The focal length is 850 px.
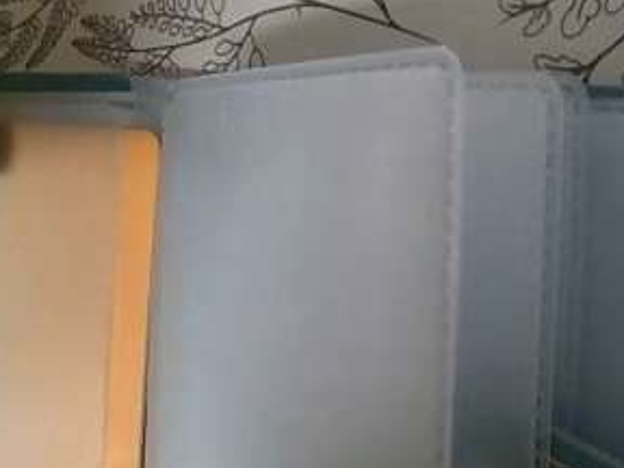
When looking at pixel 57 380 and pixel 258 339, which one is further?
pixel 57 380

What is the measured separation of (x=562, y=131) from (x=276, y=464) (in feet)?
0.163

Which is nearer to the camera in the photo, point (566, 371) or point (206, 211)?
point (566, 371)

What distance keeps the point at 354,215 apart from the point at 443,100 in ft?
0.050

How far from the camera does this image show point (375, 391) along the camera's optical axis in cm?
9.0

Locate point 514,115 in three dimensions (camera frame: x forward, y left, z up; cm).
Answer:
(8.4, -2.0, 1.2)

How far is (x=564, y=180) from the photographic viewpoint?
82mm

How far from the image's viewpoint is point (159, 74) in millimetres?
129

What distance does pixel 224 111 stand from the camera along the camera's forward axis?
107 mm

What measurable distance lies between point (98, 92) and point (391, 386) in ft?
0.214

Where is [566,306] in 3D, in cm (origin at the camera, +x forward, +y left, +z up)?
(8.5, -2.6, -0.7)

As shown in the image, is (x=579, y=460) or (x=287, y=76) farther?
(x=287, y=76)

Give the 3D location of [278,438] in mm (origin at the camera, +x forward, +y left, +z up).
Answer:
(99, 4, -24)

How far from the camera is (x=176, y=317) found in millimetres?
112

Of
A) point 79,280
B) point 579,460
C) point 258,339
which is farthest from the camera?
point 79,280

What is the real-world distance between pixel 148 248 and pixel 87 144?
0.058 feet

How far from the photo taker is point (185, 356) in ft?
0.362

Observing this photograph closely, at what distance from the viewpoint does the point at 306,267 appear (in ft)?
0.315

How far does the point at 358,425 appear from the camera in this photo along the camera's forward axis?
0.091 m

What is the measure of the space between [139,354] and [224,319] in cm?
1.9

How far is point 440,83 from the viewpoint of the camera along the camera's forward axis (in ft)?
0.292

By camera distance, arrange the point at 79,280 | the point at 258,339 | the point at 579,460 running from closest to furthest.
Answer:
the point at 579,460 < the point at 258,339 < the point at 79,280

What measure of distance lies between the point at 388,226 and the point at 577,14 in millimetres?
32
